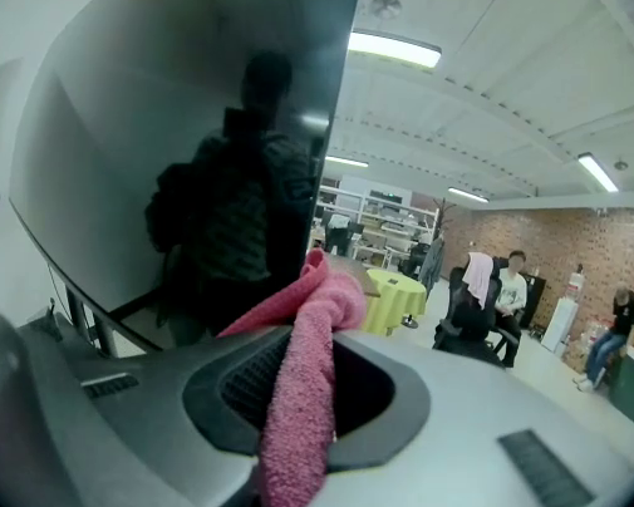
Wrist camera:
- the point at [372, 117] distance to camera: 2289 millimeters
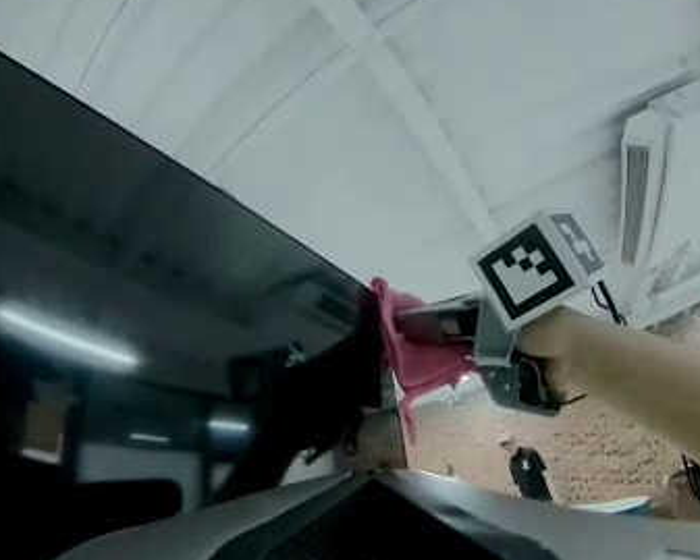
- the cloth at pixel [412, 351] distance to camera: 306 millimeters
